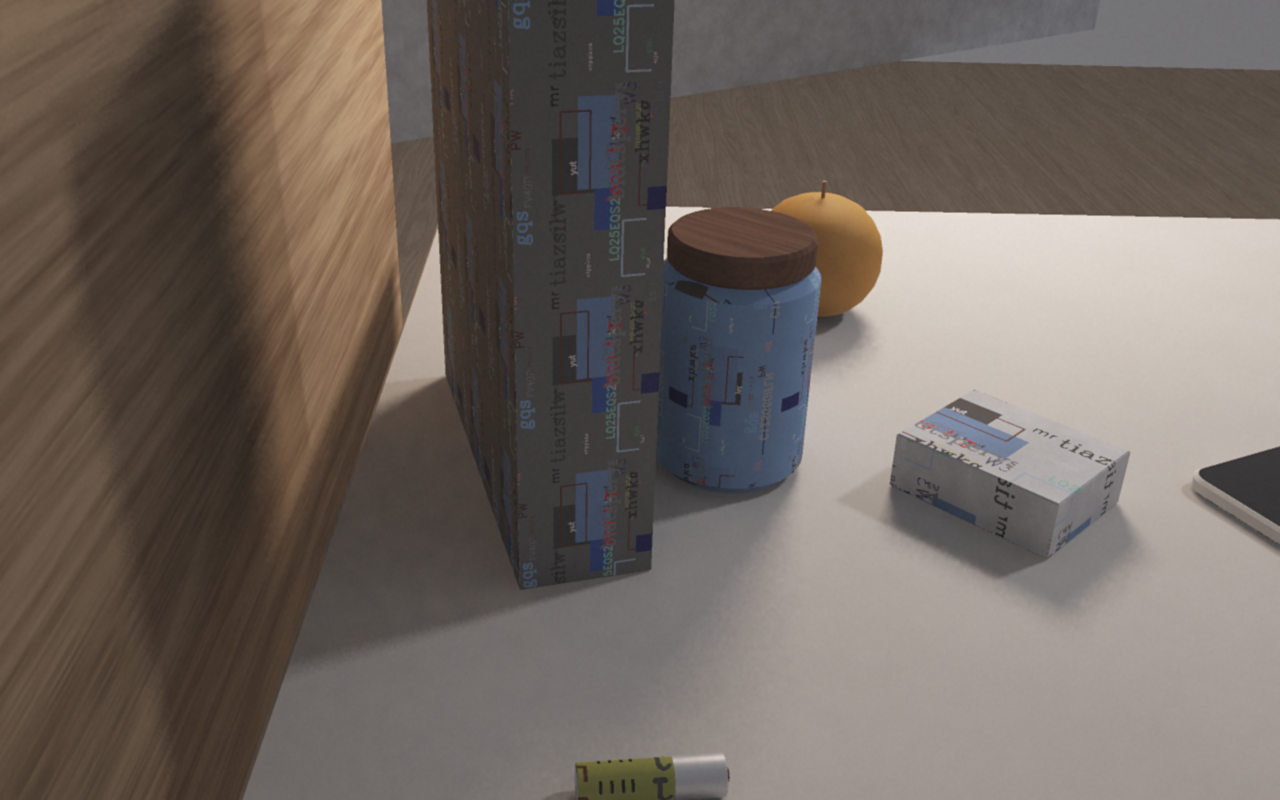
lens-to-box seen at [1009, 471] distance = 55.8 centimetres
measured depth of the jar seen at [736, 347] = 54.8 centimetres
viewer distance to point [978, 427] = 59.3 centimetres
